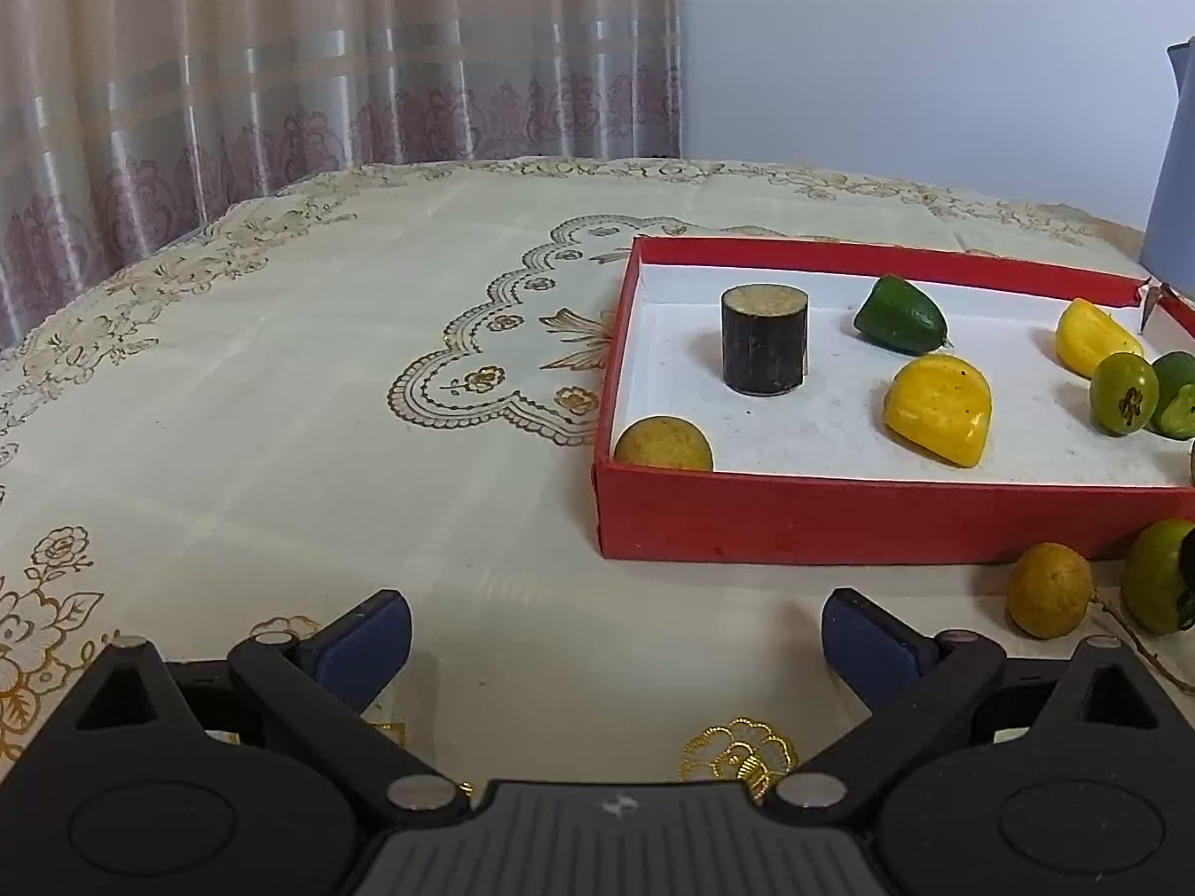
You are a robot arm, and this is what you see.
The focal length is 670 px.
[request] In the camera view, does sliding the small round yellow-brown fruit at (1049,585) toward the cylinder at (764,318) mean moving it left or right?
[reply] left
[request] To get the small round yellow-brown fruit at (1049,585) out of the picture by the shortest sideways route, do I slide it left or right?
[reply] right
